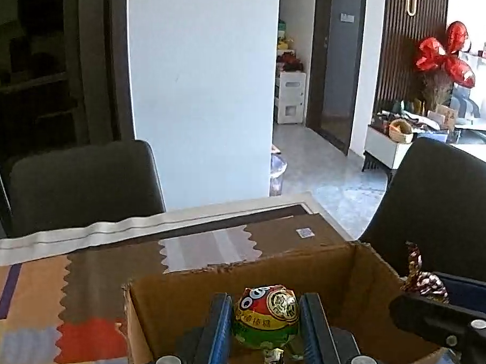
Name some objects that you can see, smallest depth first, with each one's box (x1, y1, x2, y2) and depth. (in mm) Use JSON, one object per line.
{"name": "black chair", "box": [10, 140, 165, 237], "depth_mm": 655}
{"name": "red balloon", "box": [444, 55, 475, 88], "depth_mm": 2027}
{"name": "red balloon", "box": [447, 21, 469, 54], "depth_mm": 2069}
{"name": "red balloon", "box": [415, 37, 447, 71], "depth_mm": 2083}

